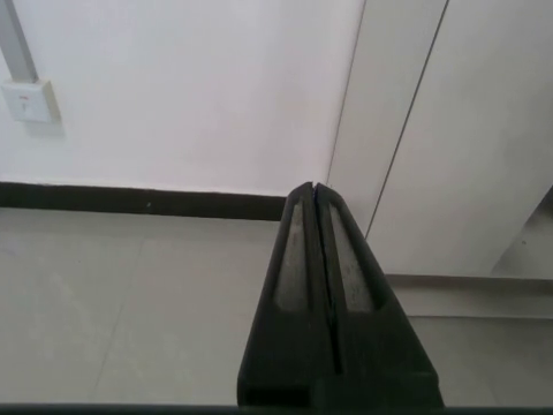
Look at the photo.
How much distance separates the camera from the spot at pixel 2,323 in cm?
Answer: approximately 45.0 cm
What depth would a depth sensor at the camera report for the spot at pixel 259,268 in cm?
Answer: approximately 55.0 cm
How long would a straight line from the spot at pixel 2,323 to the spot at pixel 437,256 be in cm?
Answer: approximately 53.1 cm
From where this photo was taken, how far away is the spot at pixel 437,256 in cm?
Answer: approximately 43.2 cm
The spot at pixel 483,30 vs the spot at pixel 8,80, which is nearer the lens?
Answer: the spot at pixel 483,30
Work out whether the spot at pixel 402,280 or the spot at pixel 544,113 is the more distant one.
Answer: the spot at pixel 402,280
